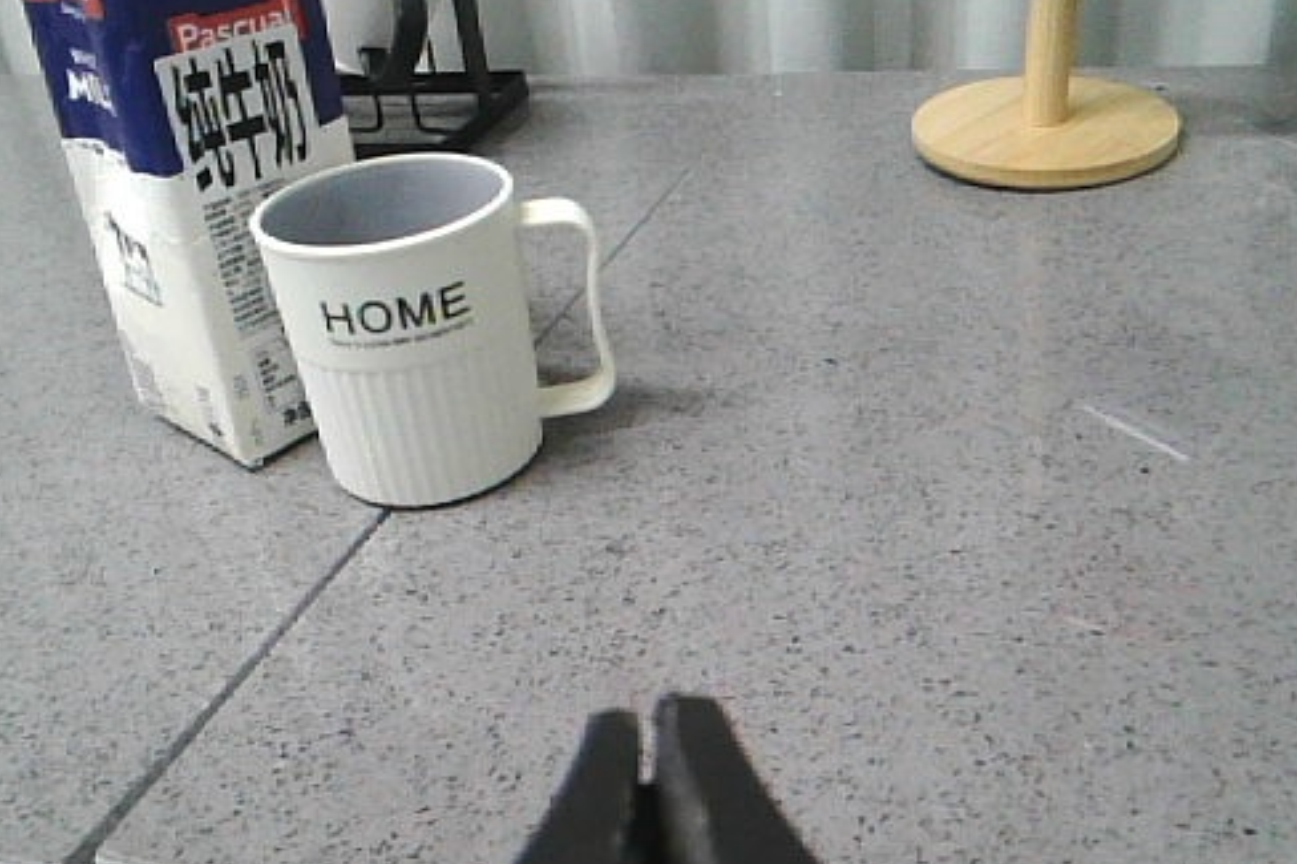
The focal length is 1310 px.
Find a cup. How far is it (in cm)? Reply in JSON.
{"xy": [389, 253], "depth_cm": 38.3}
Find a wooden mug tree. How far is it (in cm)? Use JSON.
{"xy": [1040, 131], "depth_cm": 63.4}
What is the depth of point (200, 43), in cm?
40.2
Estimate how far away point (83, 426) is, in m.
0.513
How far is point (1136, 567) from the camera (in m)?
0.371
